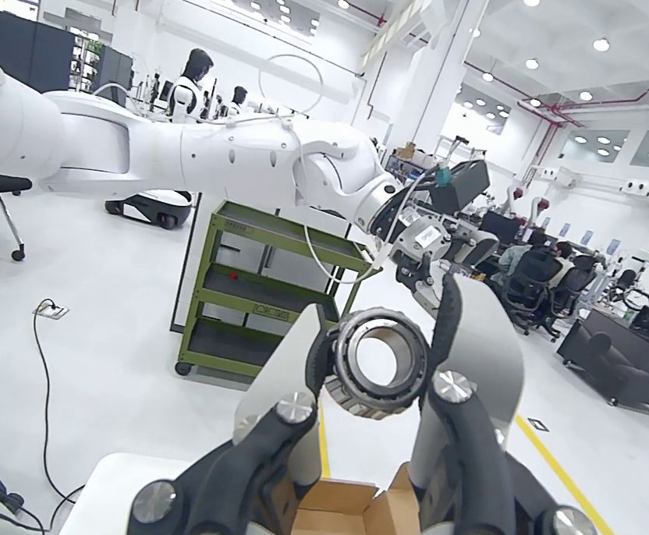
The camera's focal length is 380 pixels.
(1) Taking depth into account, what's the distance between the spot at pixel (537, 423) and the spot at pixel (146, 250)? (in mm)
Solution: About 2882 mm.
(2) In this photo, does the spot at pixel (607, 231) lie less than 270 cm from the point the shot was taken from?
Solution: No.
